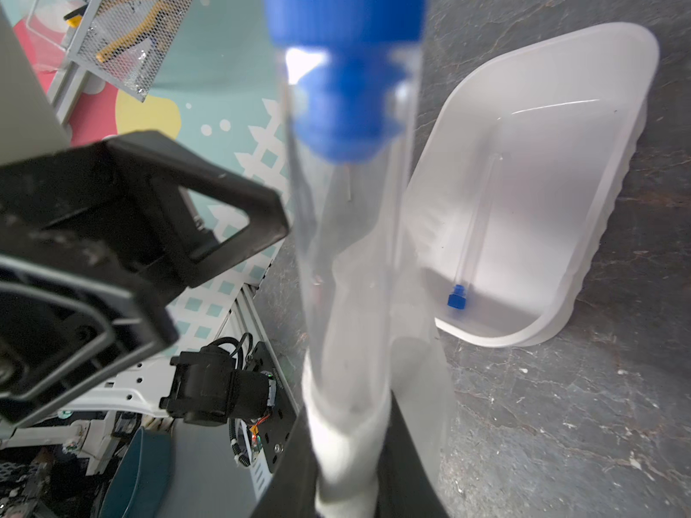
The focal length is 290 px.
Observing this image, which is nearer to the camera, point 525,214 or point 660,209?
point 660,209

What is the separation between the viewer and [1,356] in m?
0.088

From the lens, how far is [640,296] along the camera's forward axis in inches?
7.95

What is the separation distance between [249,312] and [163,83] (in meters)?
0.441

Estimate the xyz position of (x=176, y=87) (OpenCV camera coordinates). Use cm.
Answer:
(-31.2, -29.6, 52.5)

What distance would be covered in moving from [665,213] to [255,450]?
1.780ft

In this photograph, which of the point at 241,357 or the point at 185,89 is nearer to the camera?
the point at 241,357

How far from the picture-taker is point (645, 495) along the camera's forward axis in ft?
0.570

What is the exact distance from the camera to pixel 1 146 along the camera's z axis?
95 mm

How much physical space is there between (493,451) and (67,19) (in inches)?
24.03

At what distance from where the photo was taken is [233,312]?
0.709 metres

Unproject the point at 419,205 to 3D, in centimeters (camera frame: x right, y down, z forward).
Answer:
(8.1, -5.5, 31.5)

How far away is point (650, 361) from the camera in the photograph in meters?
0.189

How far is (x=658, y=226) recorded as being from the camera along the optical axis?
8.13 inches

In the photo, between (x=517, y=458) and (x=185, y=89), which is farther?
(x=185, y=89)

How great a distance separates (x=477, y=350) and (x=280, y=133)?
1.882 ft

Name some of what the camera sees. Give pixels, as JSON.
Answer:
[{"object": "tray", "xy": [600, 178]}]

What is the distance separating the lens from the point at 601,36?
216 millimetres
